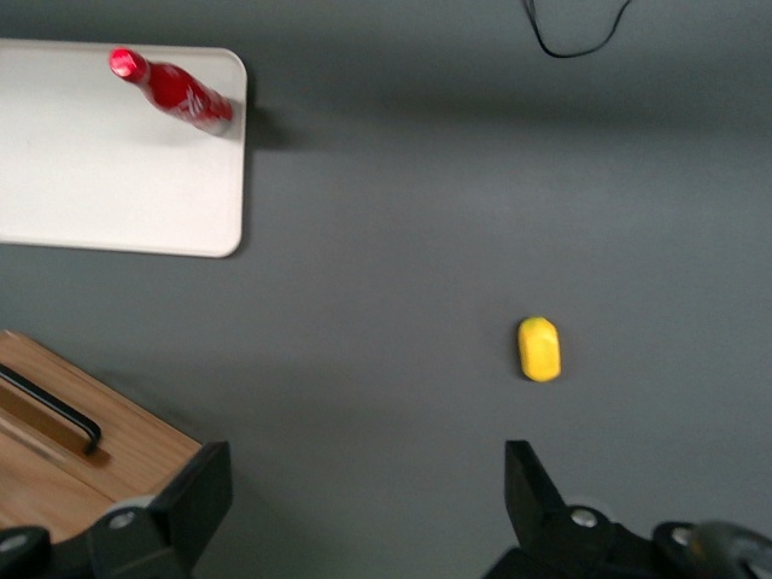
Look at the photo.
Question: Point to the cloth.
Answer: Can't see any cloth

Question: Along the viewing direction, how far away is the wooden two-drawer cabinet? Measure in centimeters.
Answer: Roughly 50.6 cm

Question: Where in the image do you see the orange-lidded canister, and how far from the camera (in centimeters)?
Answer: Not in this picture

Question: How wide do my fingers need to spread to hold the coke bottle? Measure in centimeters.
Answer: Roughly 5.0 cm

